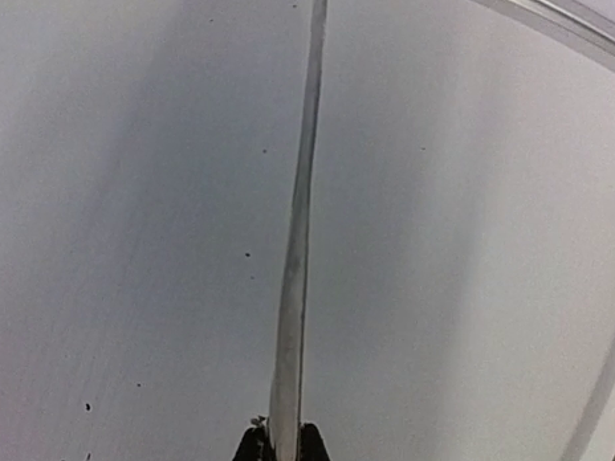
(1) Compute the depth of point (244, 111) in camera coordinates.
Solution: 0.124m
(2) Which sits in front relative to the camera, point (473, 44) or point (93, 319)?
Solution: Point (93, 319)
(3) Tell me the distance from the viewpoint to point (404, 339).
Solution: 0.117m
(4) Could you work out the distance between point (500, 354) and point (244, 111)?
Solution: 0.101m
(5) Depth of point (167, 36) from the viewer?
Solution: 0.126m
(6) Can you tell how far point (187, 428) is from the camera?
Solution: 0.110m
